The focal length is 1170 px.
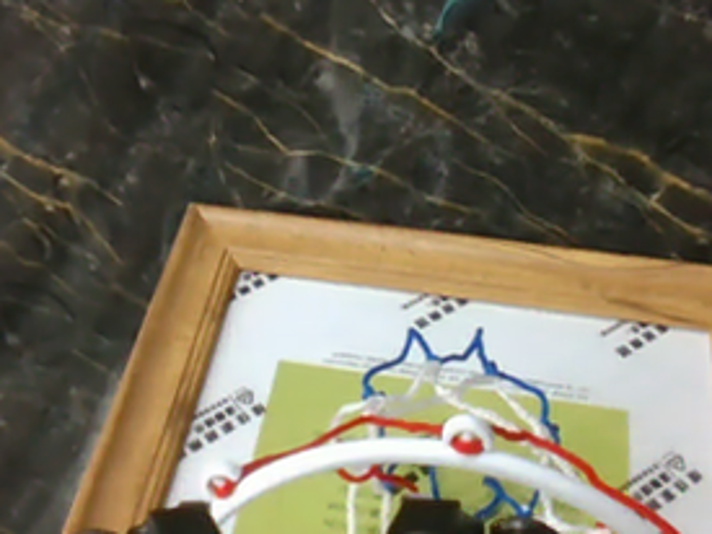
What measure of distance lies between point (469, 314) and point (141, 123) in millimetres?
171

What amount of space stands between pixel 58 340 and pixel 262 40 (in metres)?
0.179

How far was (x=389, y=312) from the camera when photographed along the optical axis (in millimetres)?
494

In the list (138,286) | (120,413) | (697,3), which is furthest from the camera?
(138,286)

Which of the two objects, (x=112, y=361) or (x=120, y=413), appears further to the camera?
(x=112, y=361)

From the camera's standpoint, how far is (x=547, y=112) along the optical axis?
0.498 meters

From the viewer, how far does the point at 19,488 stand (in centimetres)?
59.0

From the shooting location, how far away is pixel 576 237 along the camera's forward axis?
1.686 ft

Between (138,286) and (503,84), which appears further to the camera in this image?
(138,286)

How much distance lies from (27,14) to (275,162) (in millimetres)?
130

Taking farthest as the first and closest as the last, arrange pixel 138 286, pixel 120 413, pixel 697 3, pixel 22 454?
pixel 22 454 → pixel 138 286 → pixel 697 3 → pixel 120 413

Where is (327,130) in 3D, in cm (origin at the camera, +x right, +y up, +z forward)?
(-1.3, 6.0, 51.4)

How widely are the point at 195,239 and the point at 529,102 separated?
0.515ft

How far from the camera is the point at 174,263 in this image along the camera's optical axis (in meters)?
0.499

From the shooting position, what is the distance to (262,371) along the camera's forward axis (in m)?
0.476

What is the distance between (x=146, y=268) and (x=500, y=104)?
0.181 meters

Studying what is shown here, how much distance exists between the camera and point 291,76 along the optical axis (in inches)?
20.03

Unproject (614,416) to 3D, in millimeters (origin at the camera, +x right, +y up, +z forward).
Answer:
(101, -58, 463)

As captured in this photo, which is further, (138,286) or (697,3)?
(138,286)

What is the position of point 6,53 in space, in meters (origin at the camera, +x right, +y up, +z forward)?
(-0.159, 0.097, 0.523)

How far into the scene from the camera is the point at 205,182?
1.737 ft

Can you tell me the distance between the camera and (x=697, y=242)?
19.96 inches

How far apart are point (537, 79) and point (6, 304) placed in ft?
0.894
